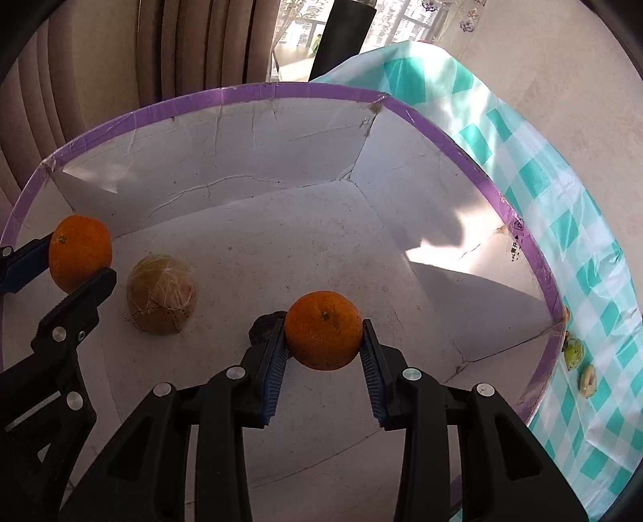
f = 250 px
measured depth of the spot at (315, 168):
24 cm
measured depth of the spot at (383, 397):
7 cm
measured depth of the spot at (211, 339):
16 cm
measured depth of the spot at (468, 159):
16 cm
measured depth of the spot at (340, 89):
17 cm
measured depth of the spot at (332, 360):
10 cm
